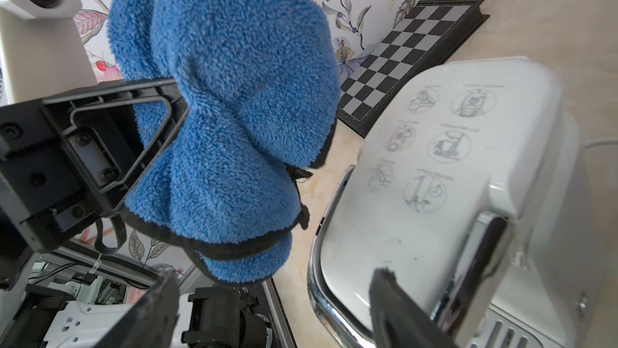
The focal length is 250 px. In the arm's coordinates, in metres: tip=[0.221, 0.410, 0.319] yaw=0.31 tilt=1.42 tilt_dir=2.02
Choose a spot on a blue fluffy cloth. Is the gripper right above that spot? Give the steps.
Blue fluffy cloth: pixel (213, 23)
Where the gripper would land: (360, 335)
Gap right in the picture ~ 0.035 m (as if seen from straight overhead; perspective puts the point's pixel left of the landing spot)
Gap up in the picture ~ 0.047 m
Picture right, in the arm's axes = (cos(yaw), sin(yaw)) = (cos(0.31), sin(0.31)) = (0.952, 0.305)
Picture up, in the arm's axes = (-sin(yaw), cos(yaw)) = (-0.305, 0.952)
Move = gap right * picture right + gap up * picture up = 0.035 * (0.952, 0.305) + 0.047 * (-0.305, 0.952) = (0.019, 0.055) m
New position = tip + move = (0.221, 0.410) + (0.019, 0.055) = (0.240, 0.465) m
Length of the move = sqrt(0.019**2 + 0.055**2) = 0.058 m
Lined up (within 0.02 m)? 0.058 >= 0.02, so no
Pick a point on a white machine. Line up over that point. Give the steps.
White machine: pixel (460, 205)
Where the gripper would land: (360, 335)
Gap right in the picture ~ 0.069 m
Gap up in the picture ~ 0.040 m
Picture right, in the arm's axes = (cos(yaw), sin(yaw)) = (cos(0.31), sin(0.31)) = (0.952, 0.305)
Picture up, in the arm's axes = (-sin(yaw), cos(yaw)) = (-0.305, 0.952)
Move = gap right * picture right + gap up * picture up = 0.069 * (0.952, 0.305) + 0.040 * (-0.305, 0.952) = (0.053, 0.059) m
New position = tip + move = (0.221, 0.410) + (0.053, 0.059) = (0.274, 0.469) m
Length of the move = sqrt(0.053**2 + 0.059**2) = 0.079 m
Lined up before moving (within 0.02 m)? 0.079 >= 0.02, so no
